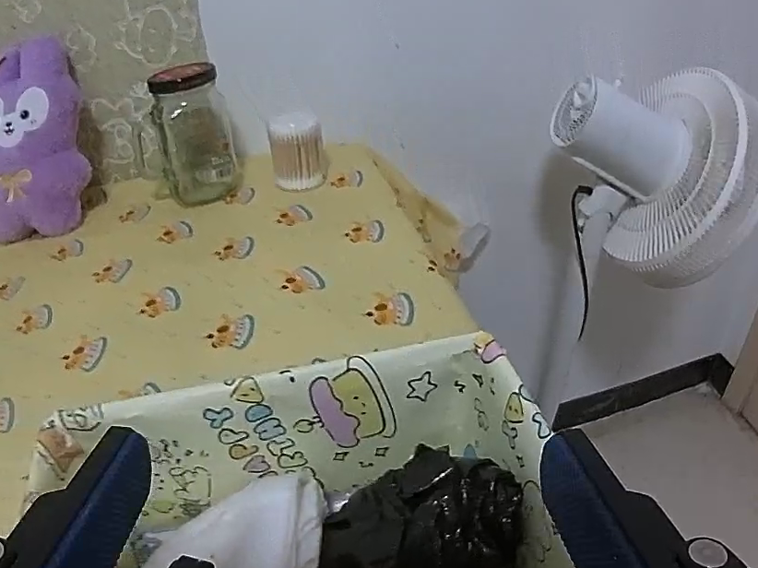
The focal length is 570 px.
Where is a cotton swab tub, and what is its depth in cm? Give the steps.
Pixel: (299, 150)
Opposite edges: (292, 112), (304, 190)
Size in pixels = √((304 − 292)² + (190 − 112)²) = 79 px
Real size ≈ 8.4 cm
Distance = focal length × real size ÷ size in pixels = 570 × 8.4 ÷ 79 = 60.6 cm
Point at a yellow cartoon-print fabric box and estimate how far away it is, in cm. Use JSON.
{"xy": [349, 399], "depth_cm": 23.4}
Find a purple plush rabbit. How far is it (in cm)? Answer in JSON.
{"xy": [31, 155], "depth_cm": 53.1}
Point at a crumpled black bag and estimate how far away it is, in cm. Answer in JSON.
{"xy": [432, 519], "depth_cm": 18.7}
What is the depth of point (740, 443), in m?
1.06
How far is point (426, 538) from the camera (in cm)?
18.4
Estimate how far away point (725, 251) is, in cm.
52.7
